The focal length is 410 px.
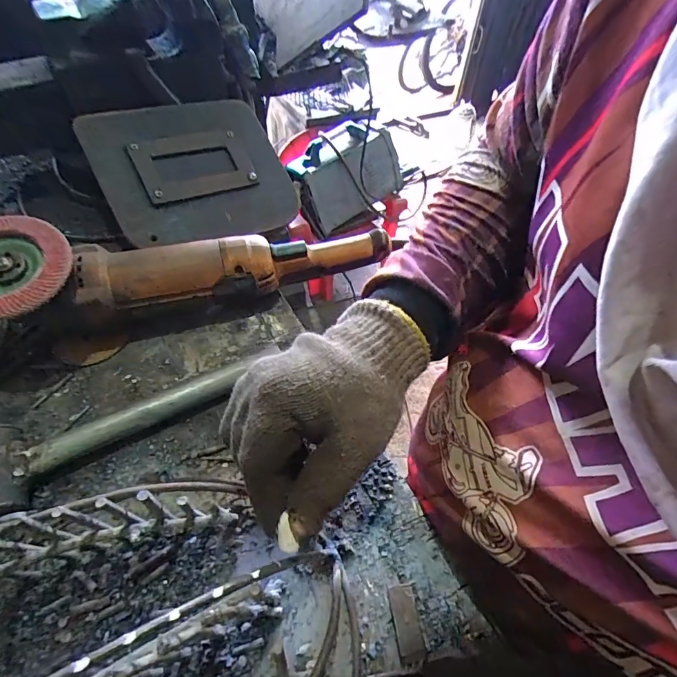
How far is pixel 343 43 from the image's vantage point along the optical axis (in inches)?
43.63

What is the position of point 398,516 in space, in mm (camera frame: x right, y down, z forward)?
(44, 132, 305)

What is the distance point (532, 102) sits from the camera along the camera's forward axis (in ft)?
0.828

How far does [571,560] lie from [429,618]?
0.380 feet

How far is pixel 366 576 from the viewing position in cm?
28.3

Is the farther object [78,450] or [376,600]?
[78,450]

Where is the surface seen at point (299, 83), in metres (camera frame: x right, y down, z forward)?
(-0.108, -0.705, 1.135)

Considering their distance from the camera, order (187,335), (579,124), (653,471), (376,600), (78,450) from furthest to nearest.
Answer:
(187,335) > (78,450) > (376,600) > (579,124) > (653,471)

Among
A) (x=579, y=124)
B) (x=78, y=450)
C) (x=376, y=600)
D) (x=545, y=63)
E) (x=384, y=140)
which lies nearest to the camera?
(x=579, y=124)

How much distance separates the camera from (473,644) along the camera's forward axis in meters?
0.256

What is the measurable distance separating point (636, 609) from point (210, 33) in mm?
627

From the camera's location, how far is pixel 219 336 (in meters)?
0.413

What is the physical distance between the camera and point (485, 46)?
2319 millimetres

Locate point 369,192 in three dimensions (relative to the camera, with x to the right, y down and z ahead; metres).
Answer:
(0.115, -0.535, 1.508)

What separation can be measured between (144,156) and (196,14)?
16.1 centimetres

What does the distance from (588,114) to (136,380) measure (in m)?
0.386

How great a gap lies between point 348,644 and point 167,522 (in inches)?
5.43

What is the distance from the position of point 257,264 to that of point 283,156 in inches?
45.39

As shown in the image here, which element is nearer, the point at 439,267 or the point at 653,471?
the point at 653,471

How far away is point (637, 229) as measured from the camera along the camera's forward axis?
0.447ft

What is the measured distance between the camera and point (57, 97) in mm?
449

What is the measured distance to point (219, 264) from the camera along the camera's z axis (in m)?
0.384

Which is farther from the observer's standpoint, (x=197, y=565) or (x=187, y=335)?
(x=187, y=335)
